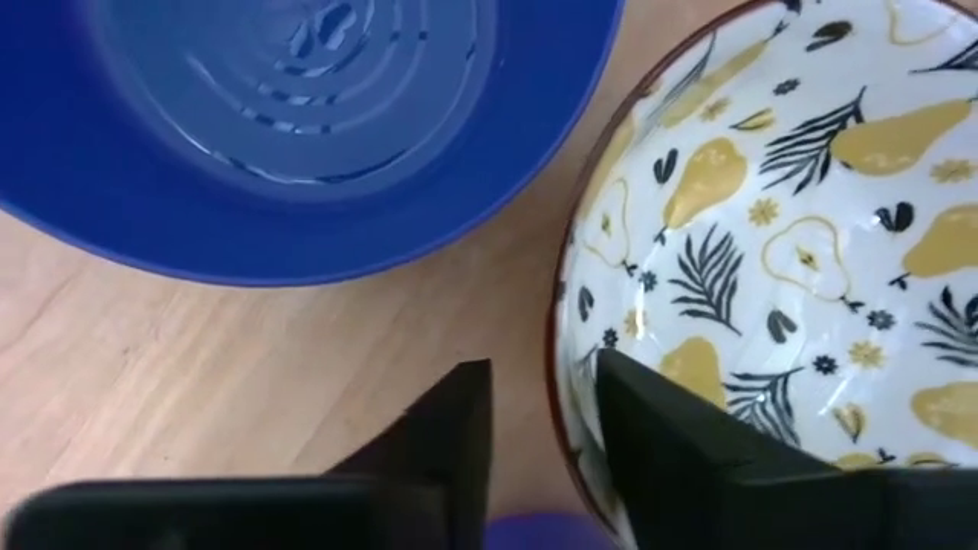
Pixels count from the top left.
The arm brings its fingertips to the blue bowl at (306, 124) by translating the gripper 5.5 centimeters to the left, 5.0 centimeters up and 2.8 centimeters forward.
